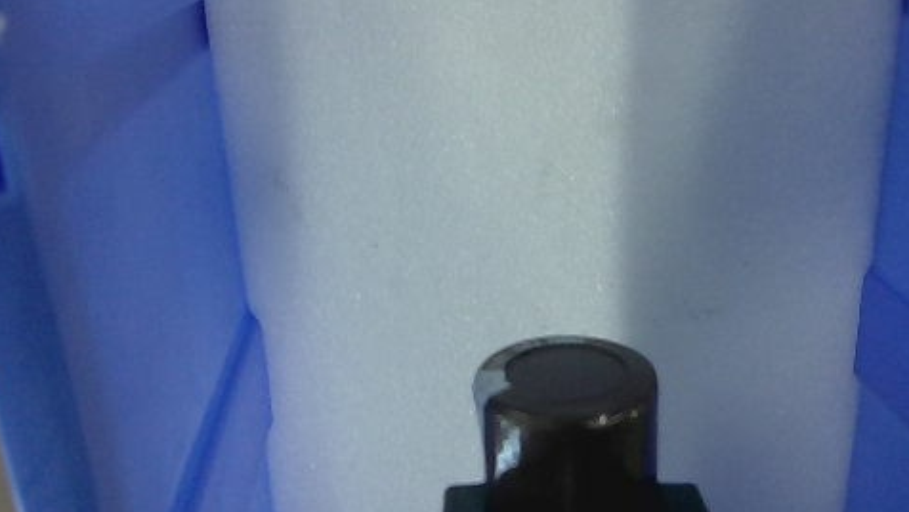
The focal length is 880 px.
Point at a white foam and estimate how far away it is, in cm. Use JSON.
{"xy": [552, 12], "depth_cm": 24.0}
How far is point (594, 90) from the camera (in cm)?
24.9
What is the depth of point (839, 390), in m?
0.293
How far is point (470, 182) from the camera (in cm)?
25.3
